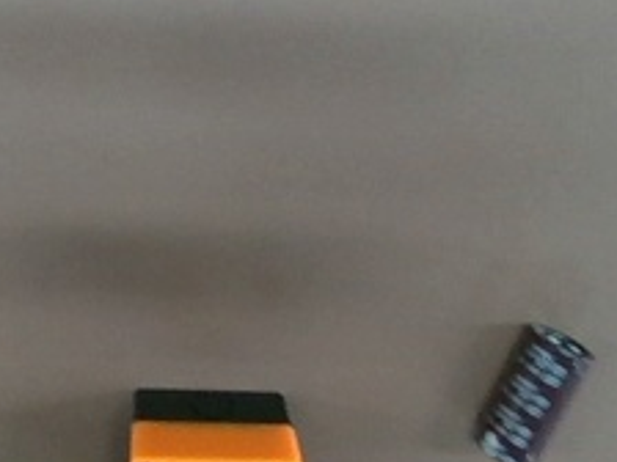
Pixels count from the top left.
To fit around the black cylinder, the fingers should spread 3.4 cm.
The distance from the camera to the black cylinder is 47.9 cm.
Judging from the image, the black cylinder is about 6.4 cm long.
